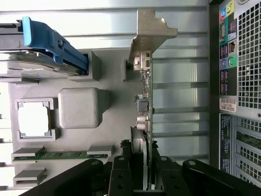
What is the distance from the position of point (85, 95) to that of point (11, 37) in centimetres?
5.6

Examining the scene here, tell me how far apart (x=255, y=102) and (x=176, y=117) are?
0.109m

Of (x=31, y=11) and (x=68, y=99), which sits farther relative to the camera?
(x=31, y=11)

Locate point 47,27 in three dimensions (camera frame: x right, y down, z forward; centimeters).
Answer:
(-5.3, -4.7, 10.2)

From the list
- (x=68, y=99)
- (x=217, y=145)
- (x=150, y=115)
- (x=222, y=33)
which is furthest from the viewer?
(x=217, y=145)

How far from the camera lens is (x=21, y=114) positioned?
235 mm

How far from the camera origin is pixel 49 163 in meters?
0.255

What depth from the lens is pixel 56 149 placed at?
0.255 meters

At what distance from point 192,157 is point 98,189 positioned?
209 mm

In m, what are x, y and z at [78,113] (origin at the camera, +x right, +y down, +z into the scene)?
(-0.036, 0.009, 0.111)

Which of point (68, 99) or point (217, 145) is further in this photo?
point (217, 145)

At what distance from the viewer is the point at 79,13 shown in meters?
0.248

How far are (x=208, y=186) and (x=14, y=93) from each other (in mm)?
281

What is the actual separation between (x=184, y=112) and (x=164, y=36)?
18.4 centimetres

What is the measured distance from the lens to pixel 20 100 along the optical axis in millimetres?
236

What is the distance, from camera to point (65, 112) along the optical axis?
0.111 m

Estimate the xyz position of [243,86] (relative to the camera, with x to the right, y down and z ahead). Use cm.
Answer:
(13.6, -1.6, 19.1)

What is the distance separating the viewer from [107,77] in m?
0.250

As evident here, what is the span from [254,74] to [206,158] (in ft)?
0.496

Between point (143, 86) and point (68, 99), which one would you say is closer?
point (68, 99)

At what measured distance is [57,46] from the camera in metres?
0.120

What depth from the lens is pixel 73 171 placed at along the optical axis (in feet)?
0.298

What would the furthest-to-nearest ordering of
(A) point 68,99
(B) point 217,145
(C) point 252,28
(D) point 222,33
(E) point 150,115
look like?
(B) point 217,145 > (D) point 222,33 > (C) point 252,28 > (E) point 150,115 > (A) point 68,99
